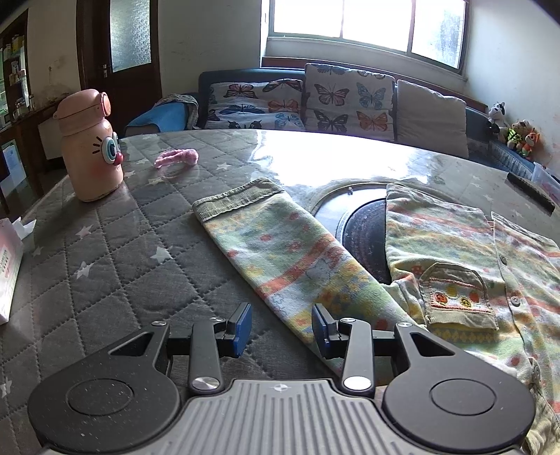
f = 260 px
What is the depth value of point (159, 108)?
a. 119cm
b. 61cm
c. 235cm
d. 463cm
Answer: a. 119cm
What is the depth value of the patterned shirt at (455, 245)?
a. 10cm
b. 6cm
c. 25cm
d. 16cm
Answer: c. 25cm
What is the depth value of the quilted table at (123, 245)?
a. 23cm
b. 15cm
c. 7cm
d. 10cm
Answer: a. 23cm
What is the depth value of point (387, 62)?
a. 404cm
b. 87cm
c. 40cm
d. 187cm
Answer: d. 187cm
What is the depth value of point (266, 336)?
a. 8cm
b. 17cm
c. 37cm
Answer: b. 17cm
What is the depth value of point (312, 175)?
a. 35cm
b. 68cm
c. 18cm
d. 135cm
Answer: a. 35cm
